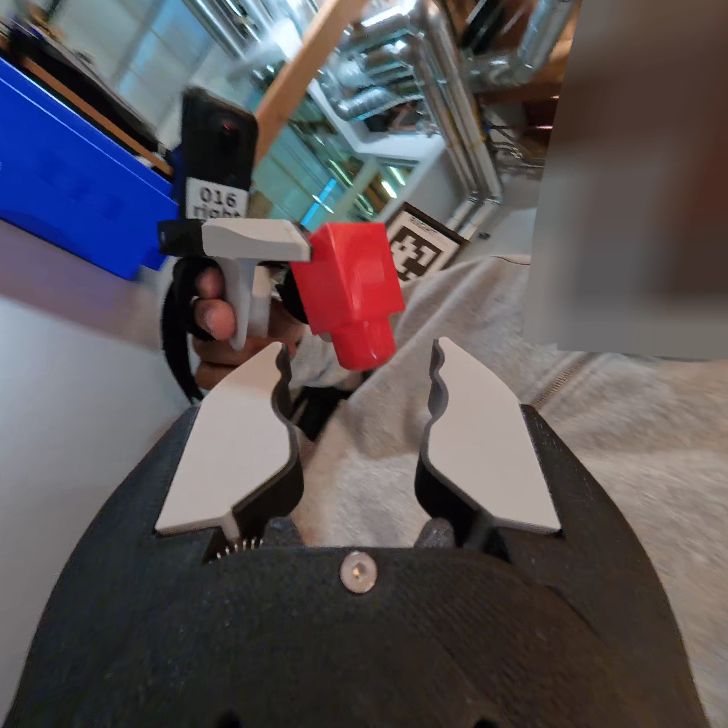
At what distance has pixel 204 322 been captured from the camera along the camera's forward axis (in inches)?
5.75

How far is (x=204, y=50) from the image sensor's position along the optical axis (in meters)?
4.864

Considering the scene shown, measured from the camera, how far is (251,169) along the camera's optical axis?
216 mm

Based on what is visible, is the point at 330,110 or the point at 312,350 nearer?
the point at 312,350

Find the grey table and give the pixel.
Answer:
(59, 394)

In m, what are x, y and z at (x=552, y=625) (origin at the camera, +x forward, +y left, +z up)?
(0.044, -0.027, -0.038)

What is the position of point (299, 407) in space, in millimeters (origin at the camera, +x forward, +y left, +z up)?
(527, 112, -76)

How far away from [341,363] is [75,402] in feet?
0.517

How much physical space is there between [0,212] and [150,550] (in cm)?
38.7

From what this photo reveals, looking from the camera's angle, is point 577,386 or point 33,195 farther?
point 33,195

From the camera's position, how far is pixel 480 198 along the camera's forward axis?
311.2 cm

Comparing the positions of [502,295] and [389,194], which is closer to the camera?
[502,295]

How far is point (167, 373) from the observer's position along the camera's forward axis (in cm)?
25.1

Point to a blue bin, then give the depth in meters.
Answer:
[67,189], 0.275 meters

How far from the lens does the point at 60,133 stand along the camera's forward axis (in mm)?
253

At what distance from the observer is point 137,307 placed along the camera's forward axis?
1.012 feet

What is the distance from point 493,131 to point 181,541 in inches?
151.20

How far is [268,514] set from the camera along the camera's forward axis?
0.226 ft

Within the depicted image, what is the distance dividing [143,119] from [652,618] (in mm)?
1873
